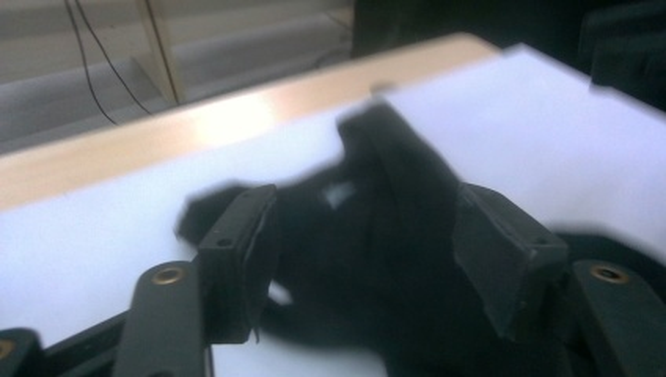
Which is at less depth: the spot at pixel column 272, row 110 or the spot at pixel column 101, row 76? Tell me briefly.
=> That's the spot at pixel column 272, row 110.
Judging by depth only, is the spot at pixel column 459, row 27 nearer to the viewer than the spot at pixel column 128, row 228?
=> no
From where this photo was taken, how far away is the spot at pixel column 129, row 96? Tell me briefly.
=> Around 145.1cm.
